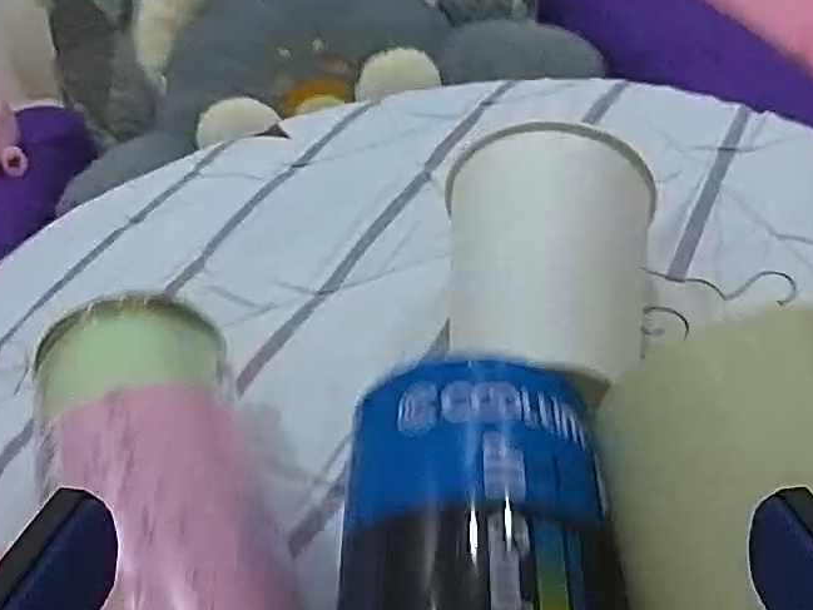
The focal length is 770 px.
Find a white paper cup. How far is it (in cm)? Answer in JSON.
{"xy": [553, 203], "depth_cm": 22.5}
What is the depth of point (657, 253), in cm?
28.5
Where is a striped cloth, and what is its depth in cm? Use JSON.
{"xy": [295, 259], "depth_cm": 32.3}
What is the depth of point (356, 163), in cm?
37.2
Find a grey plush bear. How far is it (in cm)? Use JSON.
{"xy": [239, 39], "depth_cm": 79.8}
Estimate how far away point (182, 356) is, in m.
0.22
